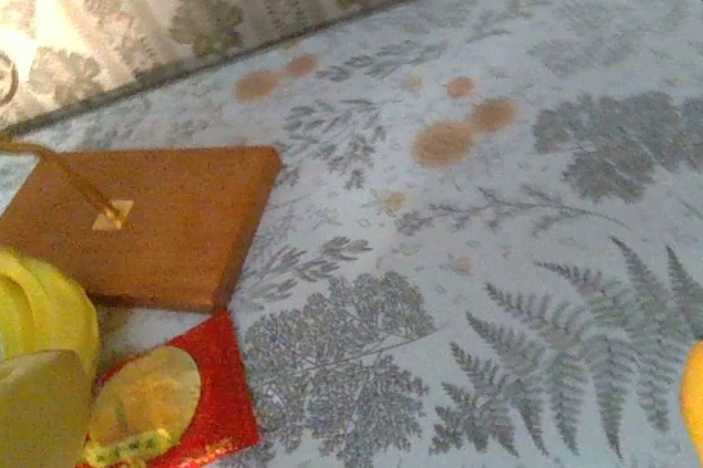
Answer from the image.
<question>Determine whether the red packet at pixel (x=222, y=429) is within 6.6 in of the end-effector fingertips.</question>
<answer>no</answer>
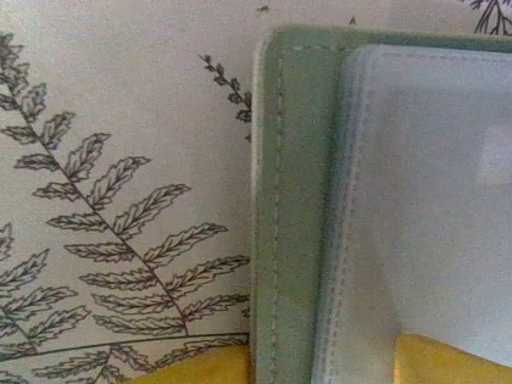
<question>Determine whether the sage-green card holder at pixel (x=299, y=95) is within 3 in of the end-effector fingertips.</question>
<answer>yes</answer>
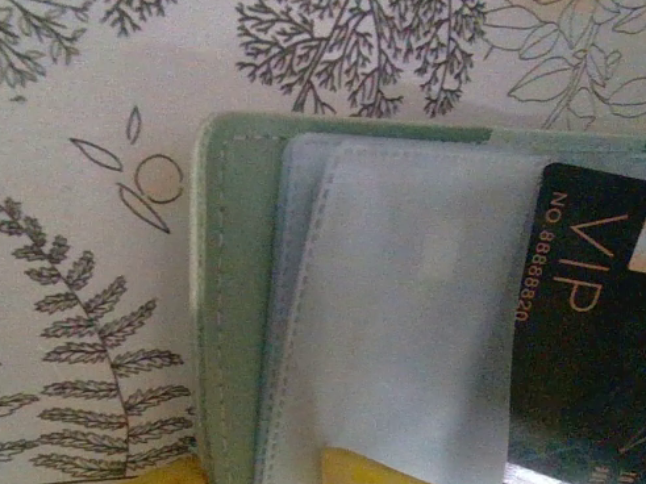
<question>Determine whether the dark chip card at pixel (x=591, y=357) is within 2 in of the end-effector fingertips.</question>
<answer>no</answer>
